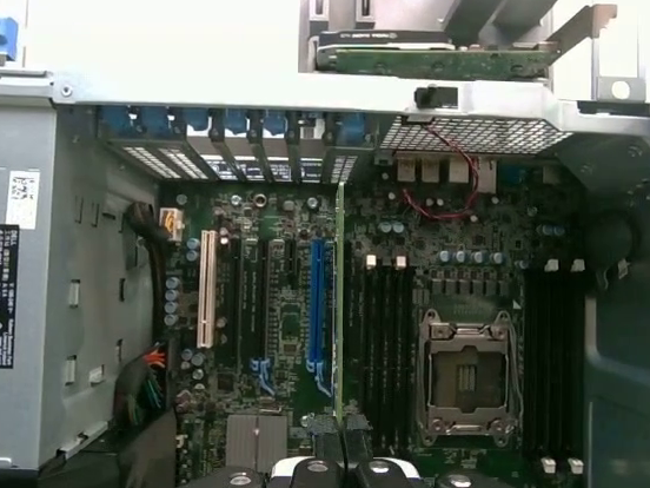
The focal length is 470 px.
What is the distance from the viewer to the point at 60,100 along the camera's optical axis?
205 millimetres

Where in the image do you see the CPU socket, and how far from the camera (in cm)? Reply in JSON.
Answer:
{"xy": [466, 375], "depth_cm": 34.9}

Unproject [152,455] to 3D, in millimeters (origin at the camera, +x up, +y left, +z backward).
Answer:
(-127, 104, -271)

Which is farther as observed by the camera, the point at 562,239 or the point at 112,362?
the point at 562,239

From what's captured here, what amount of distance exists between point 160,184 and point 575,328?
336 mm

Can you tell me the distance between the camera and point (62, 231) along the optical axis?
218 millimetres

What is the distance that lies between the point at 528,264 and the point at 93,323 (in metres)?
0.304

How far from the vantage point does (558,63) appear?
0.394 meters

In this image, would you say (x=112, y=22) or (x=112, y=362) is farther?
(x=112, y=22)

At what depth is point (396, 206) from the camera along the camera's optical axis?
1.177ft

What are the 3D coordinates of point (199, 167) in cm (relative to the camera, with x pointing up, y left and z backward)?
(5.1, 8.5, -31.2)

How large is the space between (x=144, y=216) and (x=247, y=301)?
10.1 centimetres

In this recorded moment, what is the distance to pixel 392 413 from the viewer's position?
345 mm

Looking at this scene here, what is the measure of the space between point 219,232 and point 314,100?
173 mm

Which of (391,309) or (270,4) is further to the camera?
(270,4)

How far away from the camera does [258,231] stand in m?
0.355

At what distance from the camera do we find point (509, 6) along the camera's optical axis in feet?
1.204

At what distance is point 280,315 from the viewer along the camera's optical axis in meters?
0.351
